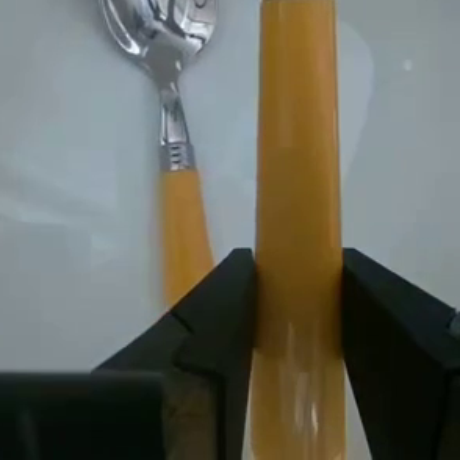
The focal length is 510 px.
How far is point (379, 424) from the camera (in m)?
0.08
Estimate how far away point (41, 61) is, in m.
0.16
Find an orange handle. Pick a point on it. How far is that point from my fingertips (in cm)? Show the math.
Where the fingertips would meet: pixel (293, 267), depth ≈ 10.9 cm
Orange handle: pixel (298, 374), depth ≈ 9.0 cm
Forward = object depth - fingertip depth = 9.0 - 10.9 = -1.9 cm
Right of the fingertips ≈ -0.1 cm
Down from the fingertips ≈ 1.6 cm
Straight-line distance = √(forward² + right² + down²) = √((-1.9)² + (-0.1)² + 1.6²) = 2.5 cm
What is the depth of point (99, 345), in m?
0.16
